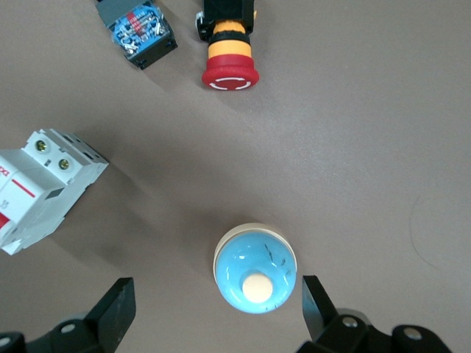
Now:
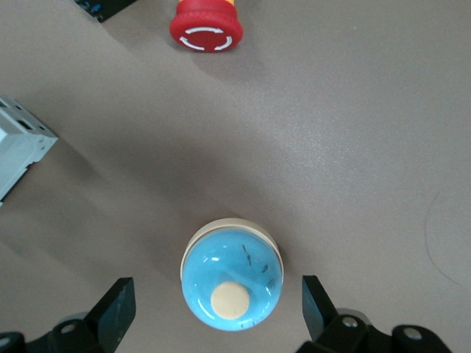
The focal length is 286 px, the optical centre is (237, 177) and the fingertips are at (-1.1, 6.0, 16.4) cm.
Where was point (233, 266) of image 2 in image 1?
[257, 261]
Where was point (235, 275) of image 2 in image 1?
[260, 268]
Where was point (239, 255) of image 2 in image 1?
[262, 252]
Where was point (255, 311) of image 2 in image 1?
[277, 296]
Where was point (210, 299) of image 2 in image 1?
[241, 288]
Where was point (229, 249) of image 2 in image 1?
[253, 248]
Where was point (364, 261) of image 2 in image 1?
[361, 254]
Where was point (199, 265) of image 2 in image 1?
[229, 262]
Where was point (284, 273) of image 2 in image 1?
[297, 265]
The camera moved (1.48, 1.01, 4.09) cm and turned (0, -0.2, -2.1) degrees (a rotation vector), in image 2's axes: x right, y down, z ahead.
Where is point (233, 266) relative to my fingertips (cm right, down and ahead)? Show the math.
Match in image 1: (257, 261)
Lens distortion: small
Corrected for the turn = (257, 261) rotated by (0, 0.2, 2.1) degrees = (255, 262)
Parallax in x = 255 - 233 = 22 px
Pixels from centre = 255 - 237 = 18 px
Depth = (focal length × move right - pixels from centre × move ahead) / parallax = (286 × 1.48 - 18 × 4.09) / 22 = (423.28 - 73.62) / 22 = 349.66 / 22 = 15.9 cm
Right of the camera = (x - centre x) × depth / focal length = (233 - 237) × 15.9 / 286 = -0.2 cm
Down from the camera = (y - centre y) × depth / focal length = (266 - 177) × 15.9 / 286 = 4.9 cm
Offset = (right, down, depth) - fingertips = (-0.2, 4.9, 15.9) - (-1.1, 6.0, 16.4) = (0.9, -1.1, -0.5) cm
Would closing now pinch that exact spot? maybe
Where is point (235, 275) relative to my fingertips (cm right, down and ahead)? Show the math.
Match in image 1: (260, 268)
Lens distortion: small
Corrected for the turn = (260, 268) rotated by (0, 0.2, 2.1) degrees = (258, 269)
Parallax in x = 258 - 235 = 23 px
Pixels from centre = 258 - 237 = 21 px
Depth = (focal length × move right - pixels from centre × move ahead) / parallax = (286 × 1.48 - 21 × 4.09) / 23 = (423.28 - 85.89) / 23 = 337.39 / 23 = 14.7 cm
Right of the camera = (x - centre x) × depth / focal length = (235 - 237) × 14.7 / 286 = -0.1 cm
Down from the camera = (y - centre y) × depth / focal length = (275 - 177) × 14.7 / 286 = 5.0 cm
Offset = (right, down, depth) - fingertips = (-0.1, 5.0, 14.7) - (-1.1, 6.0, 16.4) = (1.0, -1.0, -1.7) cm
Would closing now pinch that exact spot? maybe
